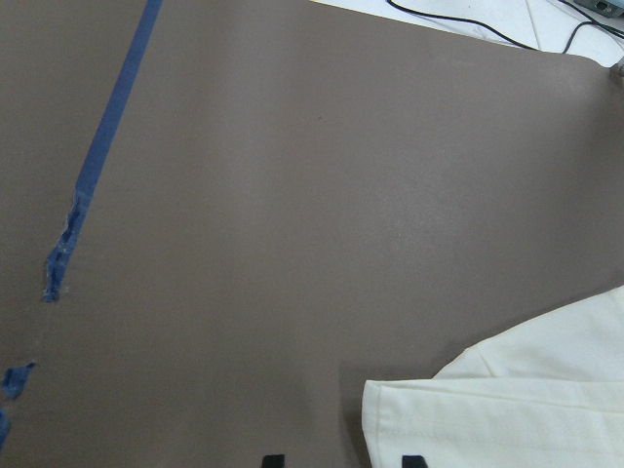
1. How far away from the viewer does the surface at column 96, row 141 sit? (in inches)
about 9.8 inches
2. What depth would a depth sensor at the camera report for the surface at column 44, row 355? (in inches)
about 7.6 inches
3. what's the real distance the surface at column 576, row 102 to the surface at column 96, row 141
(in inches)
about 13.6 inches
